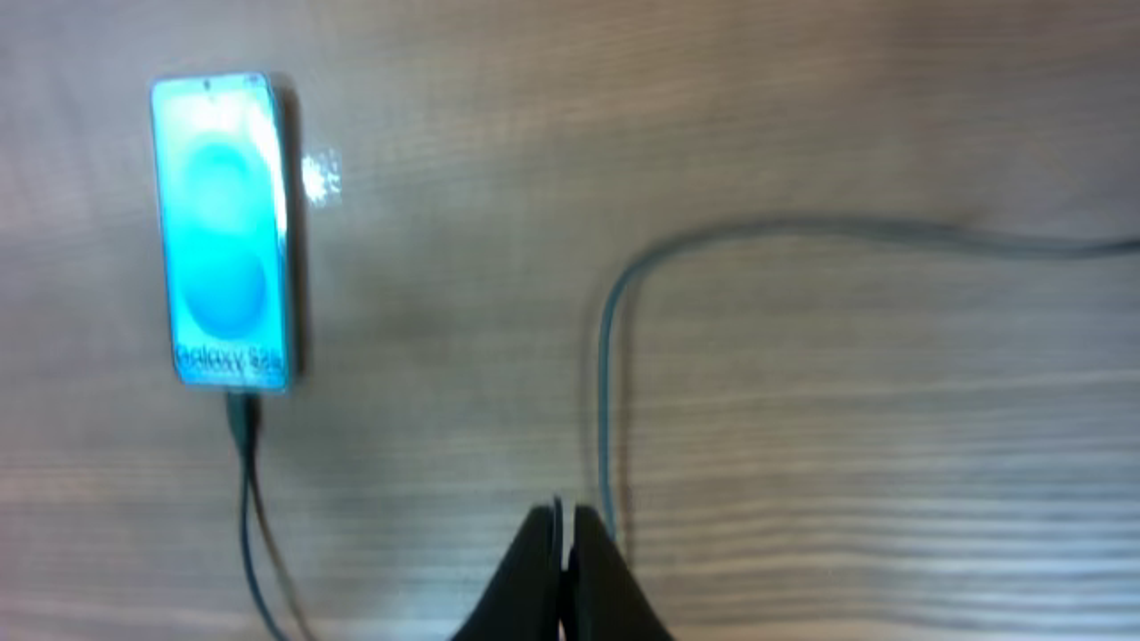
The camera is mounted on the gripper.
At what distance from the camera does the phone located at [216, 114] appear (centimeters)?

Approx. 26.8 cm.

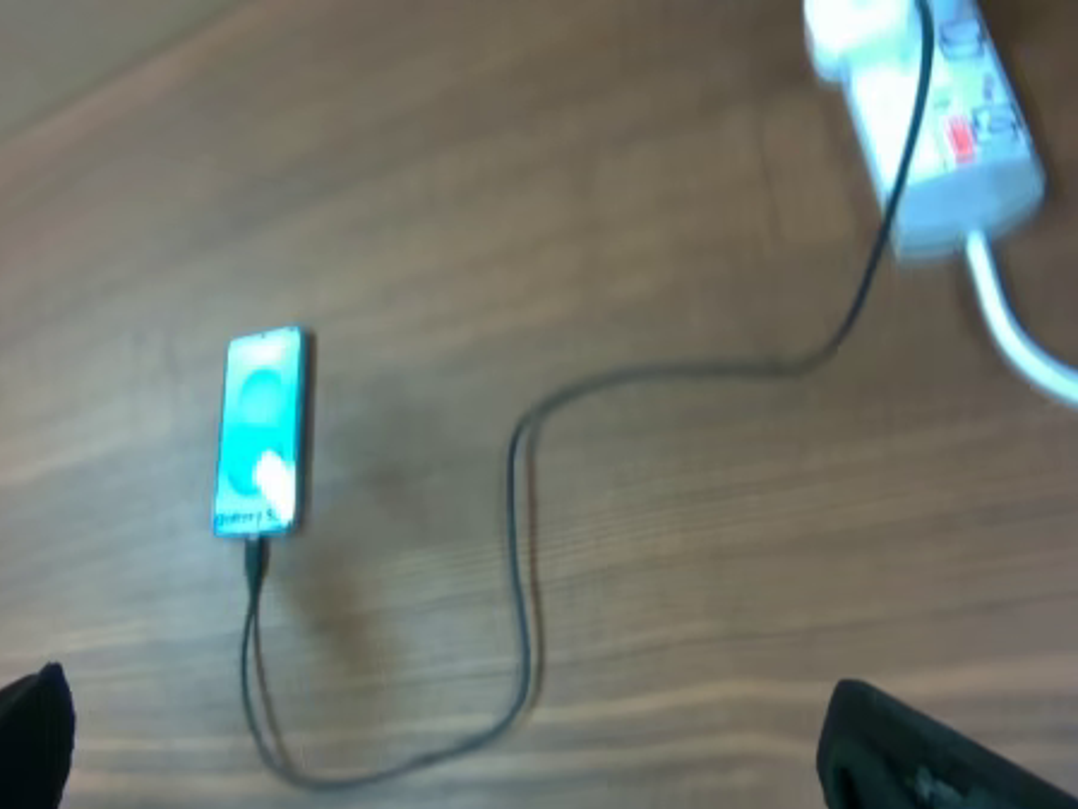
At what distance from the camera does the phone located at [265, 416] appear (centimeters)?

Approx. 54.5 cm.

